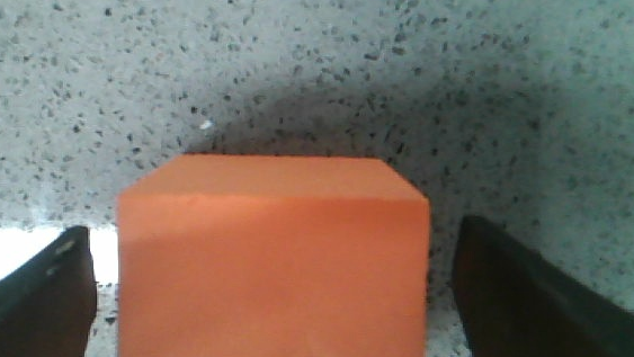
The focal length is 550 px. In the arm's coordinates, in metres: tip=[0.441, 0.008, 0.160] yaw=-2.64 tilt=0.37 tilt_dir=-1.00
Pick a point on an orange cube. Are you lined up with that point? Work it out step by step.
Orange cube: at (273, 271)
Where the gripper would land: (287, 264)
Error right in the picture ≈ -0.003 m
Error up in the picture ≈ 0.001 m
Picture right, in the arm's axes = (cos(yaw), sin(yaw)) = (cos(-2.64), sin(-2.64)) = (-0.877, -0.481)
Picture up, in the arm's axes = (-sin(yaw), cos(yaw)) = (0.481, -0.877)
Move = error right × picture right + error up × picture up = -0.003 × (-0.877, -0.481) + 0.001 × (0.481, -0.877) = (0.003, 0.001) m
Target = tip + move = (0.441, 0.008) + (0.003, 0.001) = (0.444, 0.009) m
Distance to move = √(0.003² + 0.001²) = 0.003 m
Lined up (within 0.02 m)? 0.003 < 0.02, so yes
